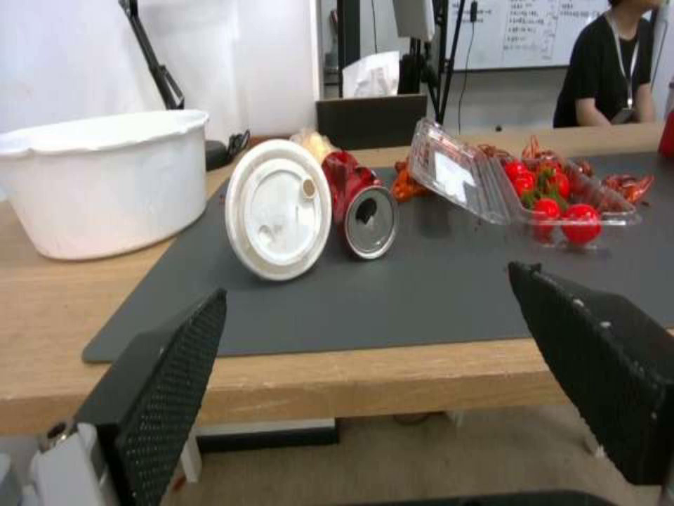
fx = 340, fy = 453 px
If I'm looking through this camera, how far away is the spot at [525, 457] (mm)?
1072 mm
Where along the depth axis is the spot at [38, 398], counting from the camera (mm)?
210 mm
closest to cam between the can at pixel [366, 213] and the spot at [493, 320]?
The spot at [493, 320]
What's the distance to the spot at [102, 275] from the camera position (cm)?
33.1 cm
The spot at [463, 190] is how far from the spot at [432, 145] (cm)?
9.9 cm
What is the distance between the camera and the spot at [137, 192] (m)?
0.345 m
